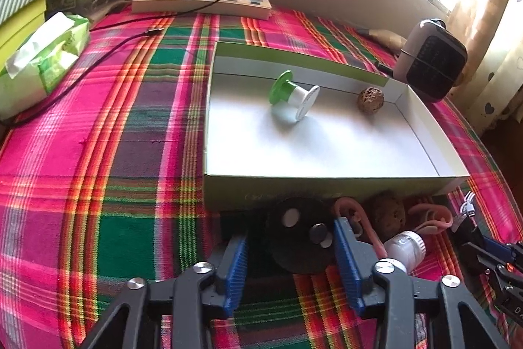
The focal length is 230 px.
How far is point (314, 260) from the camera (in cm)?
11.1
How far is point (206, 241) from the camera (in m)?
0.115
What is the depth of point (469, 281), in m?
0.150
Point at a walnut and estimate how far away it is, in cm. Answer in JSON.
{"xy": [370, 100], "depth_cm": 22.3}
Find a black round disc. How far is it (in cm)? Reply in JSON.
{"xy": [300, 240], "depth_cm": 11.1}
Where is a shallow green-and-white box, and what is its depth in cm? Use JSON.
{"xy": [329, 189], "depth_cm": 12.8}
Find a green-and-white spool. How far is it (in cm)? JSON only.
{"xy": [292, 95], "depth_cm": 17.7}
